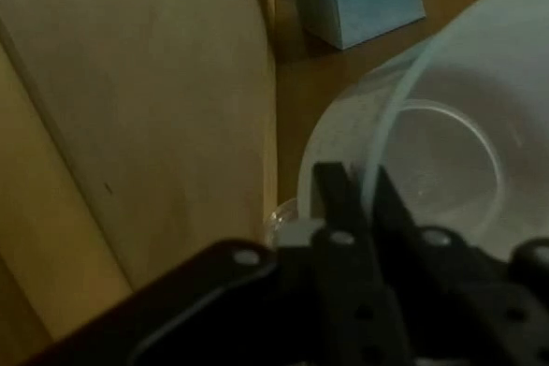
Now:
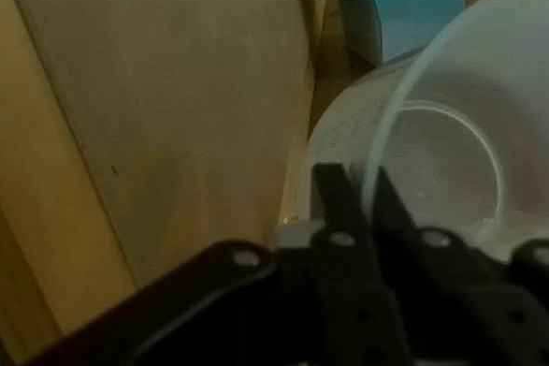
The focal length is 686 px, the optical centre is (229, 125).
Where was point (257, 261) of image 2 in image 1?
on the gripper
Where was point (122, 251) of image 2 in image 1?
[123, 273]
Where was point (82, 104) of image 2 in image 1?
[65, 118]
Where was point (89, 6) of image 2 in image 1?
[59, 8]
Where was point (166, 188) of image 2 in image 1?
[158, 197]
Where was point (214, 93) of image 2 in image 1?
[189, 89]
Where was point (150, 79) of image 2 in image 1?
[127, 82]
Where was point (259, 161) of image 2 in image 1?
[237, 155]
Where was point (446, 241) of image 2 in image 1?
on the gripper
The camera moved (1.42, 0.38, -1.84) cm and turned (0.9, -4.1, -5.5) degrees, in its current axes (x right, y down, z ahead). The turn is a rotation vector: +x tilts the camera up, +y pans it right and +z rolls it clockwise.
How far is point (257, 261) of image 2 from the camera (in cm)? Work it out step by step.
In image 1: it moves with the camera, so can't triangulate
Estimated depth ≈ 11.9 cm
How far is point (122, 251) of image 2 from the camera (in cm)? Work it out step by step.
In image 1: (123, 273)
Lens distortion: small
With the camera's turn undone = (123, 273) rotated by (-0.9, 4.1, 5.5) degrees = (158, 274)
Shift in x = 158 − 122 = 36 px
Pixels from centre = 158 − 229 = -71 px
Depth = (focal length × move right − pixels from centre × move ahead) ÷ shift = (686 × 1.42 − (-71) × (-1.84)) ÷ 36 = (974.12 − 130.64) ÷ 36 = 843.48 ÷ 36 = 23.4 cm
